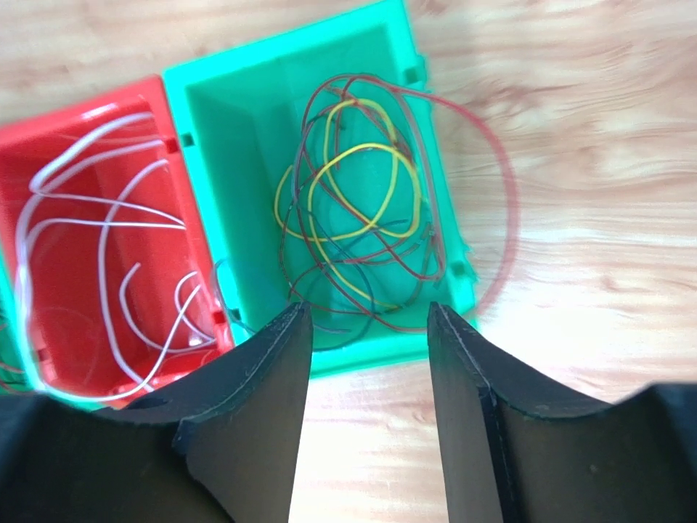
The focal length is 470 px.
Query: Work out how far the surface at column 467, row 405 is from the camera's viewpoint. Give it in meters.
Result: 0.08 m
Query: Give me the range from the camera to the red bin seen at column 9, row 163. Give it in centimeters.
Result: 26 cm
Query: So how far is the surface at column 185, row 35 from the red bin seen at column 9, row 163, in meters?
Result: 0.13 m
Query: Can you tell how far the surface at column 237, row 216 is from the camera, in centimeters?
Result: 25 cm
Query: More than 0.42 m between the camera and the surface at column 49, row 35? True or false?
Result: False
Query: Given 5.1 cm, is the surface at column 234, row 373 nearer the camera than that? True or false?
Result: False
